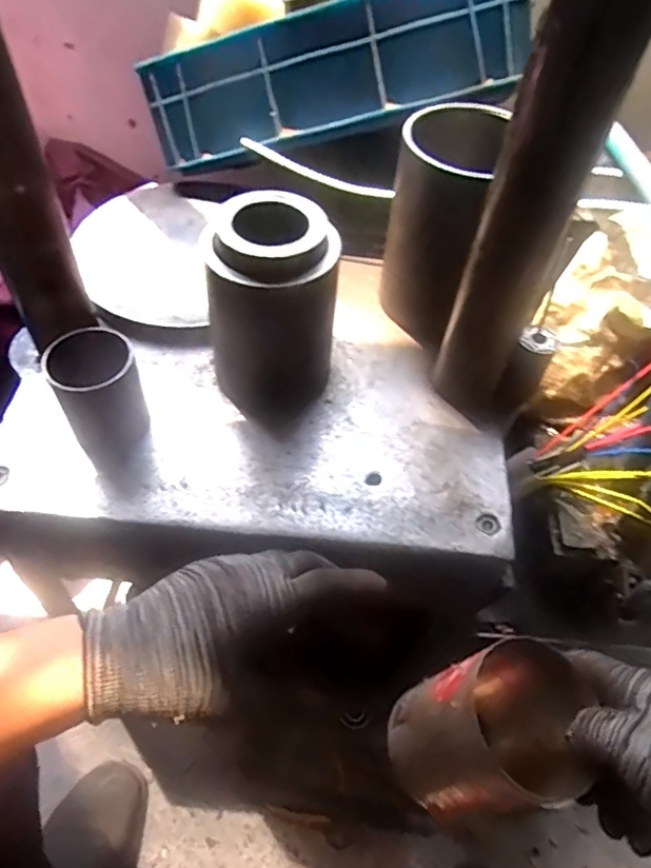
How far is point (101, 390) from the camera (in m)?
0.484
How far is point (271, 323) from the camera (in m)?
0.474
